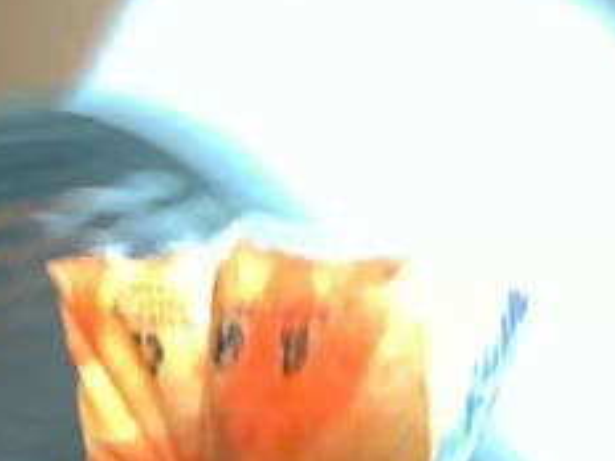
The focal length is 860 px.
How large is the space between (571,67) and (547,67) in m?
0.014

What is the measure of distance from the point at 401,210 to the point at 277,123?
11.2 cm

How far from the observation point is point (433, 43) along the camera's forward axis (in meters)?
0.553

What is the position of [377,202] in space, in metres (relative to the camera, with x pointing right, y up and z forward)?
(0.048, 0.018, 0.591)

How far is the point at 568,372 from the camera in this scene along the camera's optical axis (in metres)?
0.543

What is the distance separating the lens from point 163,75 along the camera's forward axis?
66.1cm

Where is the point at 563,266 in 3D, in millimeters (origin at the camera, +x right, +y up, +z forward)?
(159, -23, 534)

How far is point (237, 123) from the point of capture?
2.086ft

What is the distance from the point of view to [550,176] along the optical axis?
52.9cm

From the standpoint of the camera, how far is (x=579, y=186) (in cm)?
52.1

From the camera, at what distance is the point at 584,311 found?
0.532 m

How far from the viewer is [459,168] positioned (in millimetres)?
557

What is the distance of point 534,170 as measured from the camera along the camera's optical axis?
1.747 ft

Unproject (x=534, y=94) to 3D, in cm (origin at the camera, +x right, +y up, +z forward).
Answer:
(13.7, 8.2, 52.6)
